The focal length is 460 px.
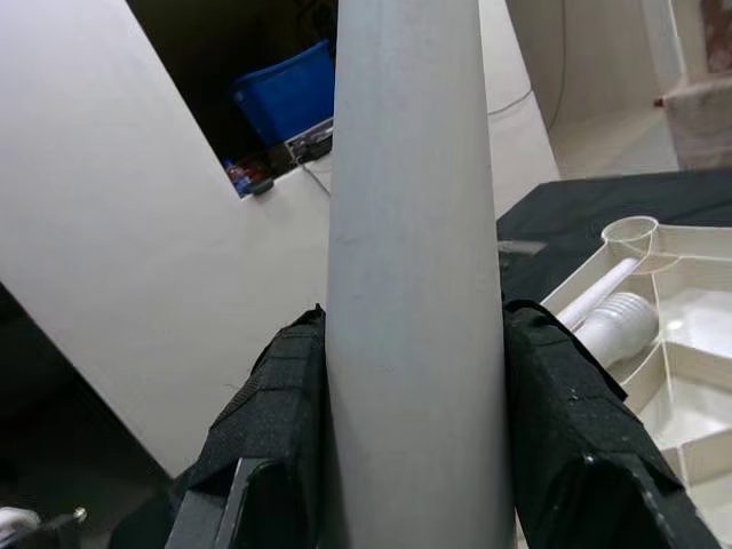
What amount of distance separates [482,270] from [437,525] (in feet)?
0.134

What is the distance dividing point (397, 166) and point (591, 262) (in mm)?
483

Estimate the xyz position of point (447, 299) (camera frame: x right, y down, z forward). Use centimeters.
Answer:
(1.4, 0.4, 7.5)

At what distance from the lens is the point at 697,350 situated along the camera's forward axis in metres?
0.336

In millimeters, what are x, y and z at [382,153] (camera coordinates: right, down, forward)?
(3, -20, 78)

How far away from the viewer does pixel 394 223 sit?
7.6cm

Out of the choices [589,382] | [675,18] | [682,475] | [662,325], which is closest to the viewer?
[589,382]

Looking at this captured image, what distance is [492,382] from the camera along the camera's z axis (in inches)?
3.00

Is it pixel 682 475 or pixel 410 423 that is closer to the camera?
pixel 410 423

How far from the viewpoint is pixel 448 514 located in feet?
0.228

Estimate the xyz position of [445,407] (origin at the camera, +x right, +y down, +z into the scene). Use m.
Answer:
(0.013, 0.021, 0.072)

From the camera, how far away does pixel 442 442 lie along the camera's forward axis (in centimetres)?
7.1

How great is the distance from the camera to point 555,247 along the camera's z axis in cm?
63.4

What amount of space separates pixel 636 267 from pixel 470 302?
1.504 ft

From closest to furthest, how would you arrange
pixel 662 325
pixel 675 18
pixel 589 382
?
pixel 589 382 < pixel 662 325 < pixel 675 18

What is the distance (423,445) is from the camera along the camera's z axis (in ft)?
0.231

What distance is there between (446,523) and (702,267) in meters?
0.455

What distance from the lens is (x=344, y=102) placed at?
0.280 ft

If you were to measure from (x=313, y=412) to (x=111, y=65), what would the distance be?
1124mm

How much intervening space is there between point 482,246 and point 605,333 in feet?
1.227

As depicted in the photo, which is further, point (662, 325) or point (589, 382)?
point (662, 325)

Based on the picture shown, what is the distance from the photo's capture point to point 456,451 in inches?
2.80

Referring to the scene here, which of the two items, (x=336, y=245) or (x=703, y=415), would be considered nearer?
(x=336, y=245)
